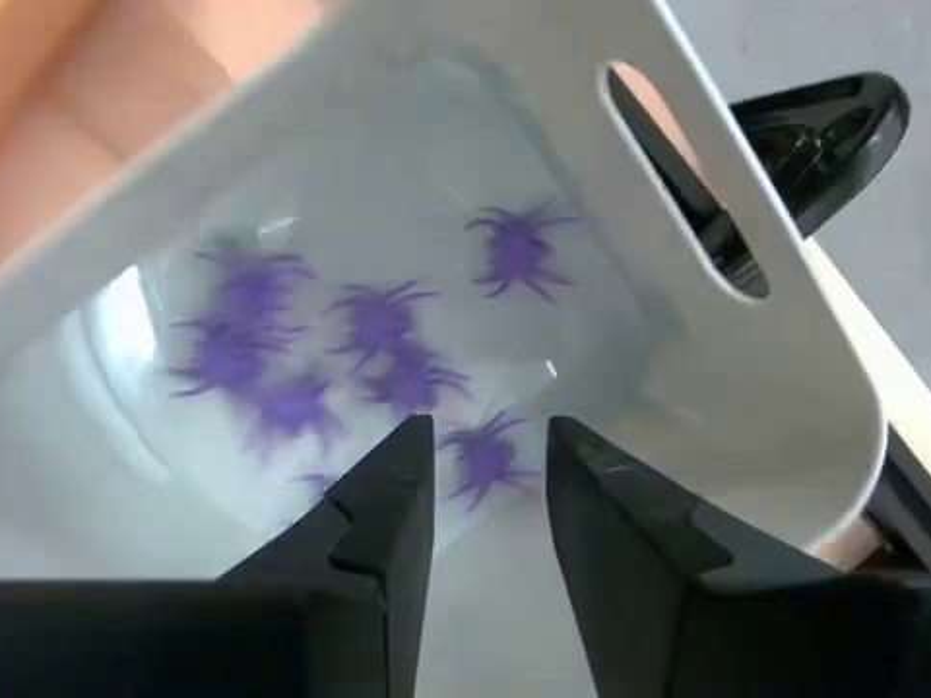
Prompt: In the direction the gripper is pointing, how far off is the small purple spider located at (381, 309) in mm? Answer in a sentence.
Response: The small purple spider located at (381, 309) lies ahead of the gripper tips, along the gripper axis, by 76 millimetres.

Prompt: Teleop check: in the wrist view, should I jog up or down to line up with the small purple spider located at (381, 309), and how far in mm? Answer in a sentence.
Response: In the wrist camera image, the vertical offset of the small purple spider located at (381, 309) from the gripper's pointing line is 2 millimetres up.

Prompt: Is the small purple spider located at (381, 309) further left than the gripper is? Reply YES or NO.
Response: YES

